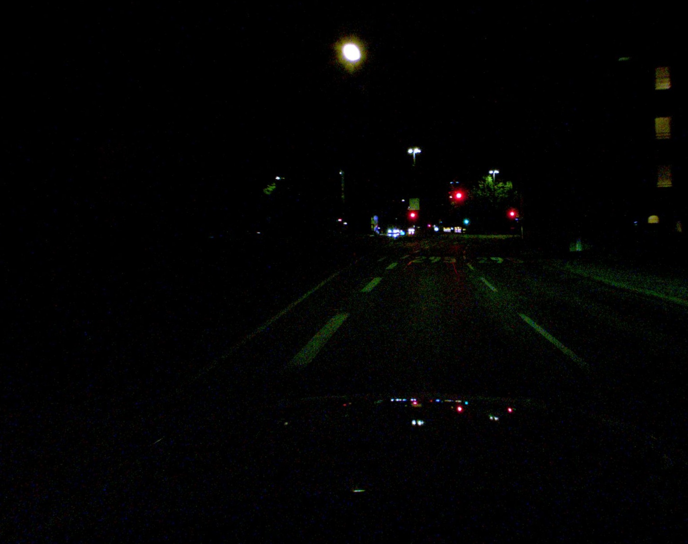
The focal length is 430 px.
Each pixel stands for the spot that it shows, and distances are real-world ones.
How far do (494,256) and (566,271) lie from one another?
925cm

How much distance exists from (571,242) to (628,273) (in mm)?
13060

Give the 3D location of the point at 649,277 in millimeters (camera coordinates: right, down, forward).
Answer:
(8352, 186, 11083)

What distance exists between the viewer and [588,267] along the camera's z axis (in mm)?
14474

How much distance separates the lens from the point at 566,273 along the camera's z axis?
1392 cm

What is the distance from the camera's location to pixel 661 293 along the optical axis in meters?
8.51

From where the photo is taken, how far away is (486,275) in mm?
13730

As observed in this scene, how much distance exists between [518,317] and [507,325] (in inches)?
26.2

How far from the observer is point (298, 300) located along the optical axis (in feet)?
31.3

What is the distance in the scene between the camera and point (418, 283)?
1206 cm

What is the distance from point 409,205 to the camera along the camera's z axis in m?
62.5

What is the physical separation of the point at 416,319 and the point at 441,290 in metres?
3.49

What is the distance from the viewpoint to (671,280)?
33.5 feet

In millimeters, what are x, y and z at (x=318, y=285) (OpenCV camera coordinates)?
(-658, 353, 11932)

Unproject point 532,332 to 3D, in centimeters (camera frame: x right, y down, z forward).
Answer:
(275, 88, 617)

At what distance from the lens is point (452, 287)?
1119 centimetres
